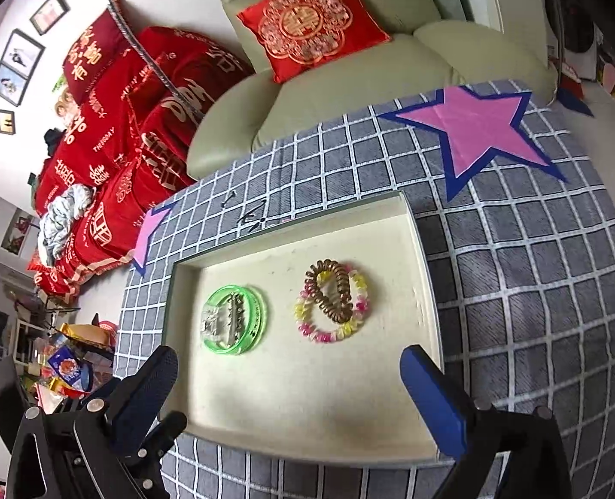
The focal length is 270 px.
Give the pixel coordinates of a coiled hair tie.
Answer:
(331,291)

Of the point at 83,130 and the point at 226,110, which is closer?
the point at 226,110

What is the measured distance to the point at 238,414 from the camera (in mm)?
218

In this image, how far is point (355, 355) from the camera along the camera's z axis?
20.1 cm

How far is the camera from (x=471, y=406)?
2.38 inches

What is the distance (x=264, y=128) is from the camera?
620 mm

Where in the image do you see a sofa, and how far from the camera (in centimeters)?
(122,152), 127.0 centimeters

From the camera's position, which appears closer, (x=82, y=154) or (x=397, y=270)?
(x=397, y=270)

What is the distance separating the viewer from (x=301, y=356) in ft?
0.721

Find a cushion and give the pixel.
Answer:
[307, 28]

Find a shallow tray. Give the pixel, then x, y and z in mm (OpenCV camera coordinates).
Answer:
[424,281], at (90, 23, 186)

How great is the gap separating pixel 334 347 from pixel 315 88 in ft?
2.140

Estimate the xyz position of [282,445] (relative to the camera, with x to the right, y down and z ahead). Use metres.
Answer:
(-0.019, 0.171, 0.184)

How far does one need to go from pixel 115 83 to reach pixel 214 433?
1681 mm

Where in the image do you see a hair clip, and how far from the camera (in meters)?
[226, 320], 0.274 meters

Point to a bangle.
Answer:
[258, 324]

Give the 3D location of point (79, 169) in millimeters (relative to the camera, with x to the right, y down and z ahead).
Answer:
(-1671, -656, 1354)

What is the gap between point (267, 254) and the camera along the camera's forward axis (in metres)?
0.290

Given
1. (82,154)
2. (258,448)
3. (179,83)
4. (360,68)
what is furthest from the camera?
(82,154)

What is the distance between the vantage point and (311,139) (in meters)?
0.348

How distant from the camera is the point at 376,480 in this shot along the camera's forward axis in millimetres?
144

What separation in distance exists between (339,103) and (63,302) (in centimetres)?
315.2

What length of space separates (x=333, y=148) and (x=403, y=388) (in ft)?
0.919
